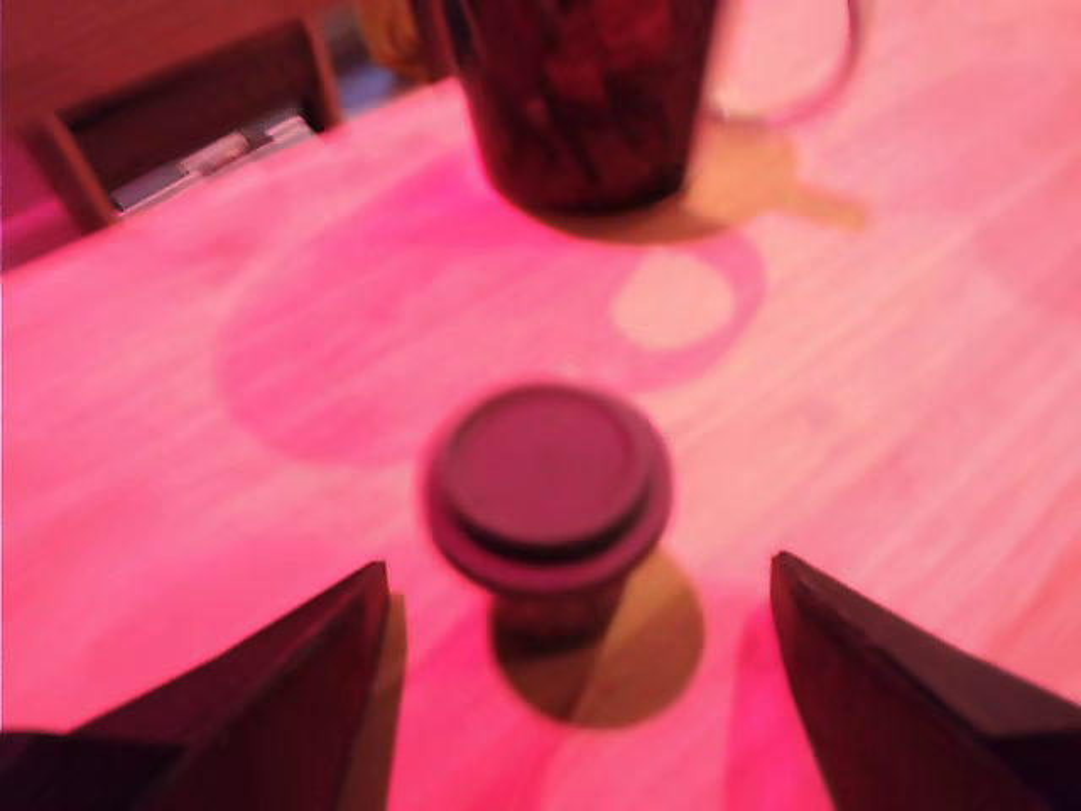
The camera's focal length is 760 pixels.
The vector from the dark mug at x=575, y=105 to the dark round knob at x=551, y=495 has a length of 4.5 in.
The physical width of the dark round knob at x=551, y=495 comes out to 1.3 in.
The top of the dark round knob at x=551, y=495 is 1.7 in above the work surface.
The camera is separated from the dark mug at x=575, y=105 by 7.0 in.
